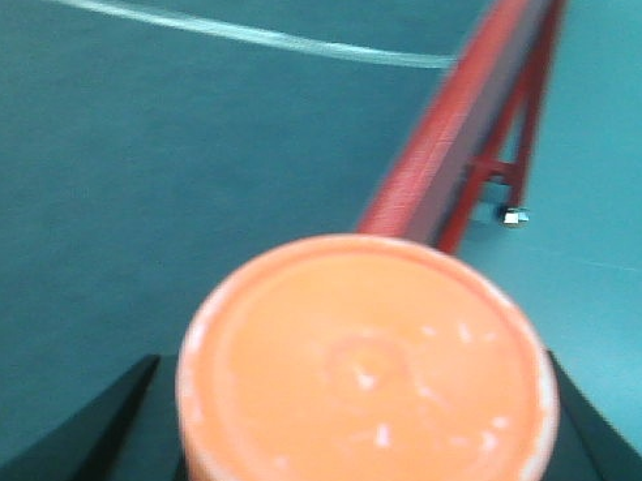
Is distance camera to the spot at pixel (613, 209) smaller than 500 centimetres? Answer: Yes
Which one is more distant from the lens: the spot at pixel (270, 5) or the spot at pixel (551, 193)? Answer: The spot at pixel (551, 193)
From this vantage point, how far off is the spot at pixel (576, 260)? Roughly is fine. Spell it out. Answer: One hundred eighty-eight centimetres
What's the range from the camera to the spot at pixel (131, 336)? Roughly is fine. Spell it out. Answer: Forty-three centimetres
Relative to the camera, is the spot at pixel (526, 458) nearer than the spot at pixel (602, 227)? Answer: Yes
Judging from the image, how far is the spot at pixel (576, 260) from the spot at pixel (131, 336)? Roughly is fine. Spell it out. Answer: One hundred sixty-nine centimetres
